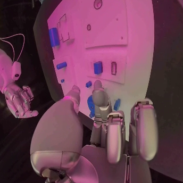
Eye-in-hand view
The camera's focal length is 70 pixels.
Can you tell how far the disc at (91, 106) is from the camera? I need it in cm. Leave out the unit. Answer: 23.7
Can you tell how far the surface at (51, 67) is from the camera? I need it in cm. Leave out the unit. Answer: 38.2
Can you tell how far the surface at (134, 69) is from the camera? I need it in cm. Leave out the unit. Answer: 13.0
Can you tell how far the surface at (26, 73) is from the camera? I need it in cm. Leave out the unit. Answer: 73.7
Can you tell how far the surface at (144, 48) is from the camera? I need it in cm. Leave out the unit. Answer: 10.5
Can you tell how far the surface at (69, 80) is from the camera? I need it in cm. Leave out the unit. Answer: 28.2
